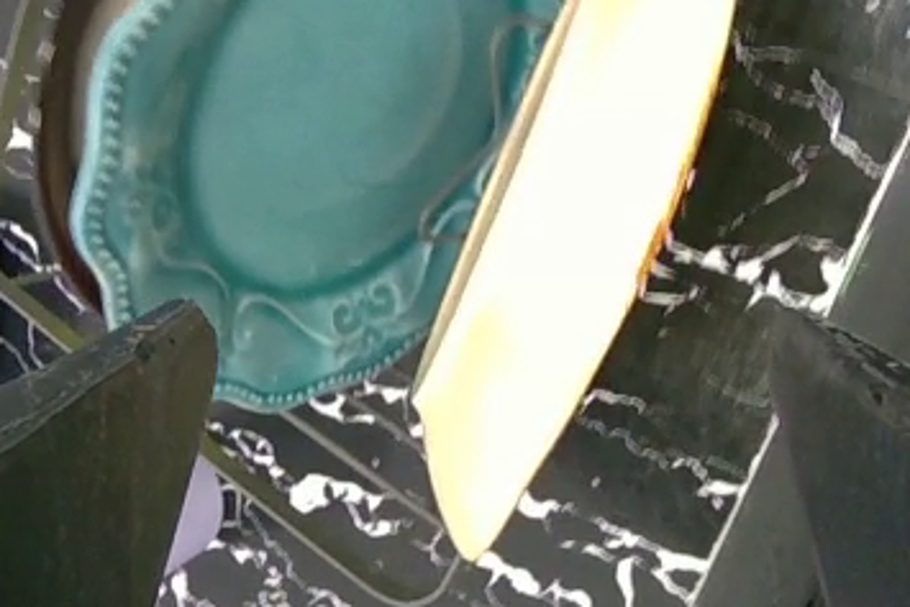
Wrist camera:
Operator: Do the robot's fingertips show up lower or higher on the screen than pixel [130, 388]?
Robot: higher
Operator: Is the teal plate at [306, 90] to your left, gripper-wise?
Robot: yes
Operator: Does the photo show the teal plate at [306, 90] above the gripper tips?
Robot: yes
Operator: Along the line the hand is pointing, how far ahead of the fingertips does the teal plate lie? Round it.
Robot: about 13 cm
